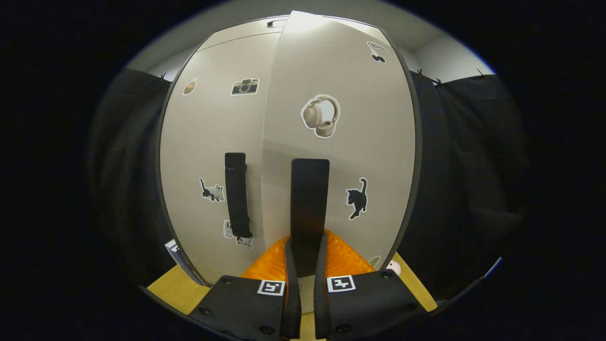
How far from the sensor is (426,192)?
41.4 cm

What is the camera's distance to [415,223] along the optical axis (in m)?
0.443

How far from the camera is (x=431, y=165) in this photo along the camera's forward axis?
38.9cm

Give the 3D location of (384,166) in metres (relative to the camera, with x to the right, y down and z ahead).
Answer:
(0.090, -0.010, 0.153)

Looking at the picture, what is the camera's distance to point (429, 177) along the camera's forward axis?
1.311ft

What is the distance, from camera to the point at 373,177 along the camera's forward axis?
0.503ft

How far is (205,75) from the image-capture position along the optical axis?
12.6 cm

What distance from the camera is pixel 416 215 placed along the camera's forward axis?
1.445ft

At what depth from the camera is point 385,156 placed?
0.152 m

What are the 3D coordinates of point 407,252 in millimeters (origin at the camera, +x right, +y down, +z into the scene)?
(441, 380, 450)

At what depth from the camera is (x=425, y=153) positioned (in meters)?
0.390

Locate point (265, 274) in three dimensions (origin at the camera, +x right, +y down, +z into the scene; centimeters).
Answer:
(-2.3, 6.8, 7.0)
